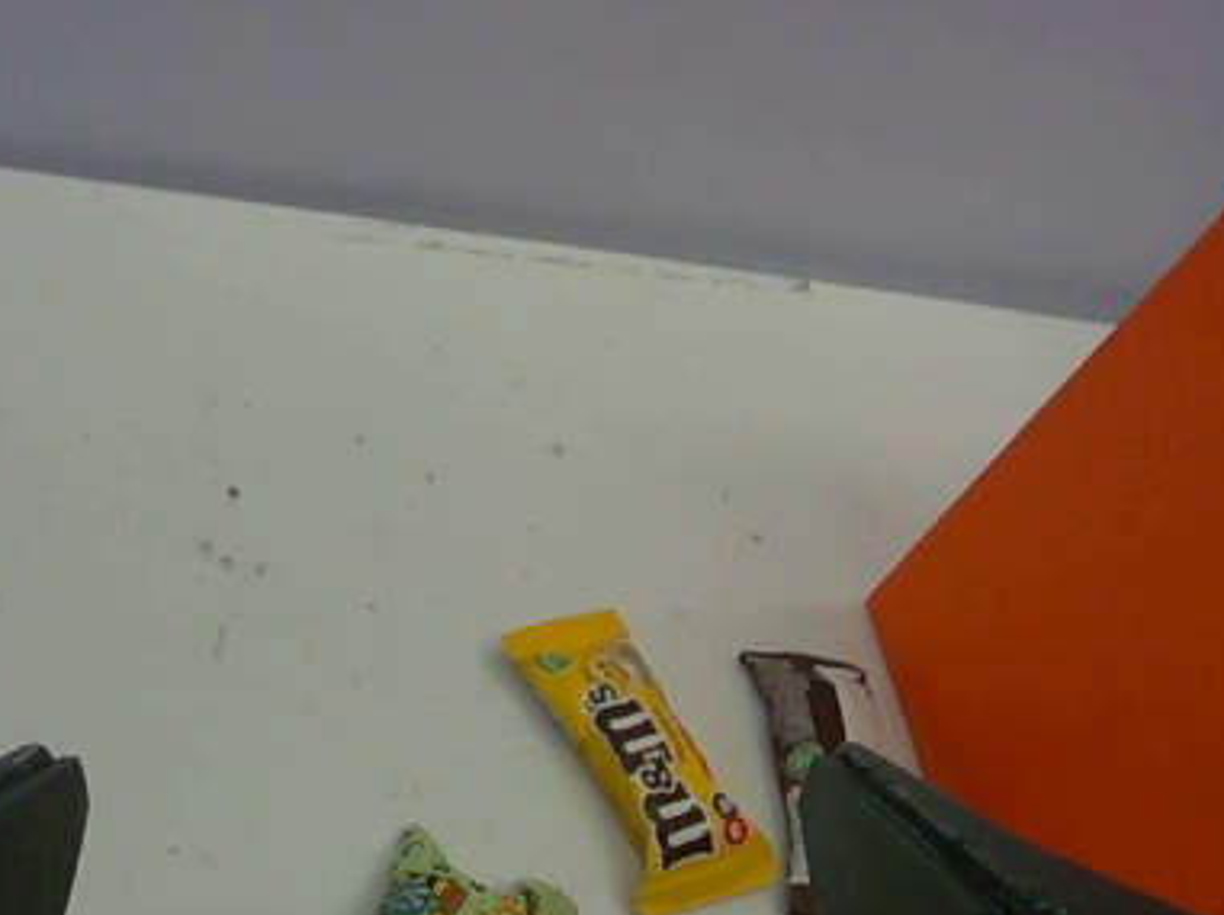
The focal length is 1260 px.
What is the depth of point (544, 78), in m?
0.649
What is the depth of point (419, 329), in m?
0.646
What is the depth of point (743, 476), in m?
0.649
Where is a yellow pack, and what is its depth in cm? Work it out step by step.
Location: (701, 852)
Edge pixels: (571, 618), (712, 896)
Apparent size = sqrt((712 - 571)**2 + (896 - 618)**2) = 312 px
Physical size ~ 13.1 cm
Depth = focal length * physical size / apparent size = 1260 * 13.1 / 312 = 52.9 cm
